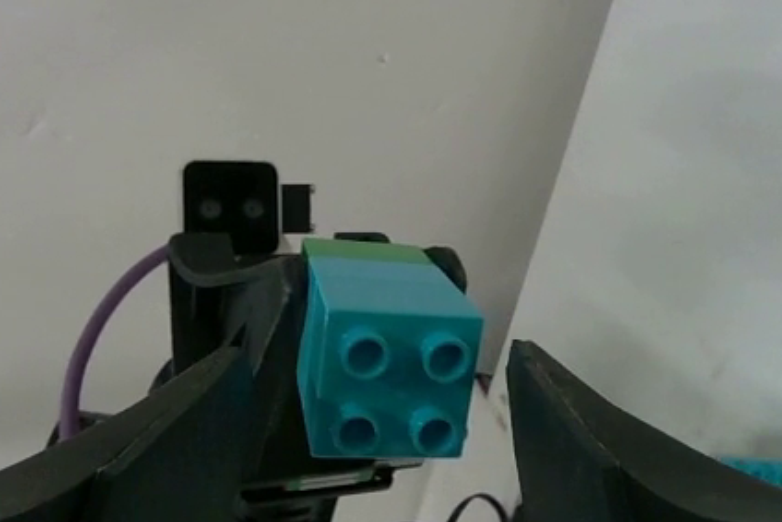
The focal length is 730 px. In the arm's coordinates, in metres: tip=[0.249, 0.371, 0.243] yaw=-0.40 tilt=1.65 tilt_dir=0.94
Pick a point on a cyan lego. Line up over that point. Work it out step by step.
Cyan lego: at (393, 332)
Going straight down, the gripper lands at: (378, 357)
Error right in the picture: about 0.013 m
Error up in the picture: about -0.007 m (as if seen from straight overhead; perspective puts the point's pixel above the landing spot)
Picture right, in the arm's axes = (cos(yaw), sin(yaw)) = (cos(-0.40), sin(-0.40)) = (0.921, -0.389)
Picture up, in the arm's axes = (-sin(yaw), cos(yaw)) = (0.389, 0.921)
Move = error right * picture right + error up * picture up = 0.013 * (0.921, -0.389) + (-0.007) * (0.389, 0.921) = (0.009, -0.012) m
Goal = tip + move = (0.249, 0.371) + (0.009, -0.012) = (0.258, 0.359) m
Distance to move = sqrt(0.009^2 + (-0.012)^2) = 0.015 m
Lined up before the move (within 0.02 m)? 0.015 < 0.02, so yes
